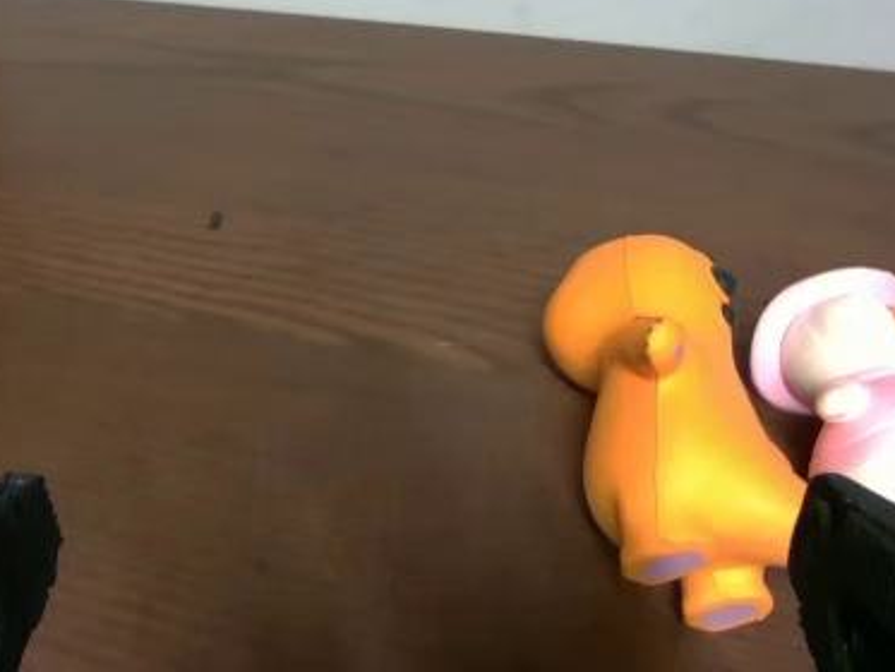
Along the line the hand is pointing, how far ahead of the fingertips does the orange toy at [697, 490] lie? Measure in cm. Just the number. 9.8
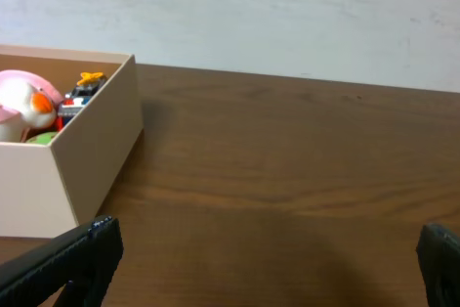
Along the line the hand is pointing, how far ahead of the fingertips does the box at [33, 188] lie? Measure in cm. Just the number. 12.8
